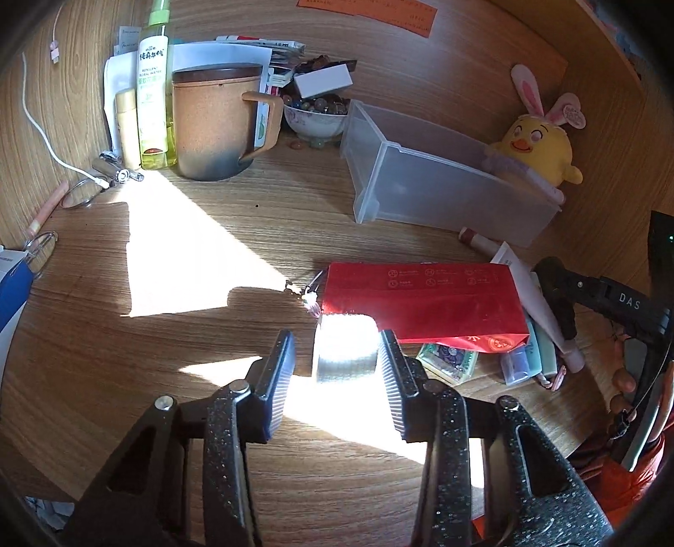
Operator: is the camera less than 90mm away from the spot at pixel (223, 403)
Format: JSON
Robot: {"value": true}
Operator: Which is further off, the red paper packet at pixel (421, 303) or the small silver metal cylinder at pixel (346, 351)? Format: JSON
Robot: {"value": "red paper packet"}
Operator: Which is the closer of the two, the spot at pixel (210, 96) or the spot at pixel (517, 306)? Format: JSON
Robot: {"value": "spot at pixel (517, 306)"}
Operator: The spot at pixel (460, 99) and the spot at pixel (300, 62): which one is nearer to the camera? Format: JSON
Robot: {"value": "spot at pixel (300, 62)"}
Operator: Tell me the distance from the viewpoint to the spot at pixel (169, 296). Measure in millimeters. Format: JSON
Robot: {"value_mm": 138}
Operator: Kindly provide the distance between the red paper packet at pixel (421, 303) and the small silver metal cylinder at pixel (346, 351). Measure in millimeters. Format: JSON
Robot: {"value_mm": 60}
